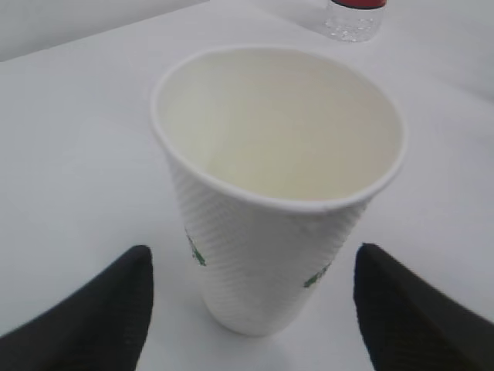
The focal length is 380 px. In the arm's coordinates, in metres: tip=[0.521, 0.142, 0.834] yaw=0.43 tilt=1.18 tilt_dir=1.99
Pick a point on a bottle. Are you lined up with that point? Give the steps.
Bottle: at (353, 21)
Spot straight below the gripper: (254, 273)
Offset right in the image ≈ 0.111 m
Offset up in the image ≈ 0.345 m
Image right, in the arm's axes = (cos(yaw), sin(yaw)) = (cos(0.43), sin(0.43)) = (0.909, 0.417)
Image up, in the arm's axes = (-sin(yaw), cos(yaw)) = (-0.417, 0.909)
Move = offset right · image right + offset up · image up = 0.111 · (0.909, 0.417) + 0.345 · (-0.417, 0.909) = (-0.043, 0.360) m
Target = tip + move = (0.521, 0.142) + (-0.043, 0.360) = (0.478, 0.502) m
Distance to move = √((-0.043)² + 0.360²) = 0.363 m
Lined up (within 0.02 m)? 0.363 ≥ 0.02, so no
